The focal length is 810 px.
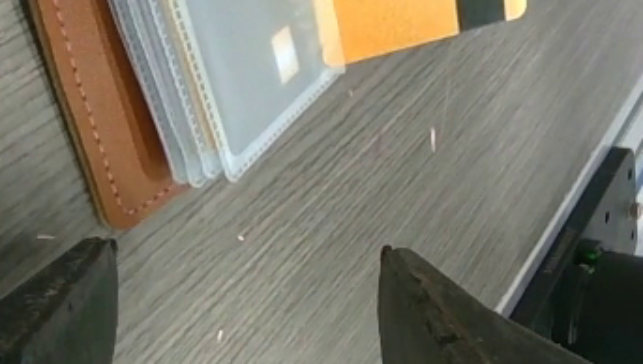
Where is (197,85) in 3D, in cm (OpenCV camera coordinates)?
(-2.3, -1.8, 15.0)

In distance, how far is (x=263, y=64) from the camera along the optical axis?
6.45 inches

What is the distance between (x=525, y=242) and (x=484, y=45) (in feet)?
0.327

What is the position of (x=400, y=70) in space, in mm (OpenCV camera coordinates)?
(23, -34, 248)

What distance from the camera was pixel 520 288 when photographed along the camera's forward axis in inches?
14.08

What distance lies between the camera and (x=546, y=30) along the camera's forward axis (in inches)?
13.58

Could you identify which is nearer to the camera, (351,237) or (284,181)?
(284,181)

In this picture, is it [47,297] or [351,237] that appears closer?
[47,297]

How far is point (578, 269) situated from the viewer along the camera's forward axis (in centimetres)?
37.4

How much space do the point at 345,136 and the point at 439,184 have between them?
2.53 inches

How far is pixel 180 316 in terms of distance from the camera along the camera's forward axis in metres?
0.181

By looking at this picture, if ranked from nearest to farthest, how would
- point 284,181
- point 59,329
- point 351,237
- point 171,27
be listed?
point 59,329 < point 171,27 < point 284,181 < point 351,237

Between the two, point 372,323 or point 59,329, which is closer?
point 59,329

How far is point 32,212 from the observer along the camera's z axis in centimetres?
14.3

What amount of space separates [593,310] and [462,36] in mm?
150

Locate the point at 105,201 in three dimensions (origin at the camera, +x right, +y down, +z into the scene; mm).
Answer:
(-42, 4, 154)

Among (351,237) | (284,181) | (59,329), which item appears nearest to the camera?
(59,329)

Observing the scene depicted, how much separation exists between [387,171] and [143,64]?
0.117m

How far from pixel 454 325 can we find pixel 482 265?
224mm

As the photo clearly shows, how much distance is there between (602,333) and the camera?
358 millimetres

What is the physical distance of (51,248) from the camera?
14.8 centimetres

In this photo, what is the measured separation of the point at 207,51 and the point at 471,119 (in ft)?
0.536

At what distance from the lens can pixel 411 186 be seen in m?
0.264
